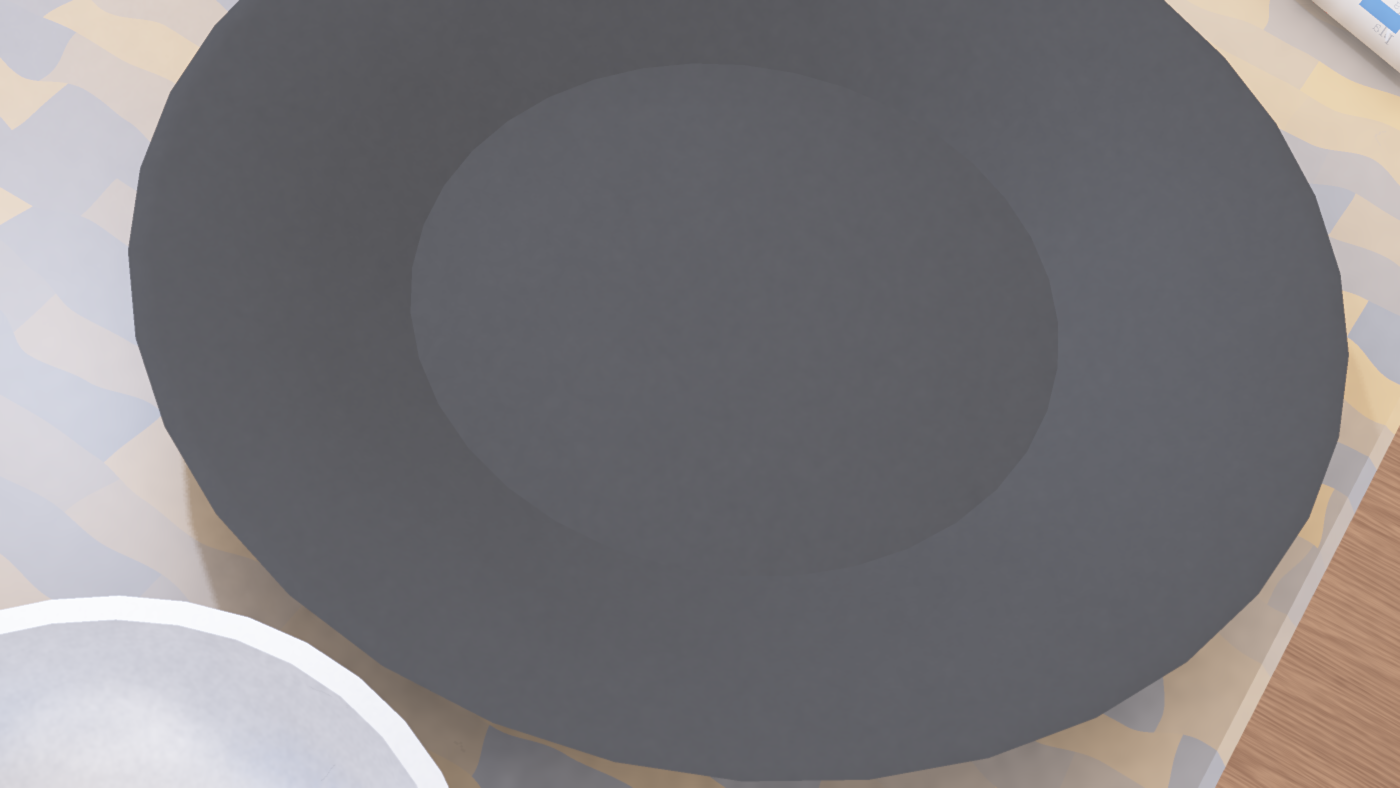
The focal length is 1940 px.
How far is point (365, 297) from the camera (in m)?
0.27
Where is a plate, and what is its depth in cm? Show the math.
Position in the image: (744, 357)
Opposite edges: (152, 390), (1344, 390)
Size in the image = 1344 − 152 = 1192 px
True size ≈ 15.7 cm
Distance = focal length × true size / size in the image = 1940 × 15.7 / 1192 = 25.6 cm
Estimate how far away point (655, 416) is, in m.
0.27
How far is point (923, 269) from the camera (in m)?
0.29
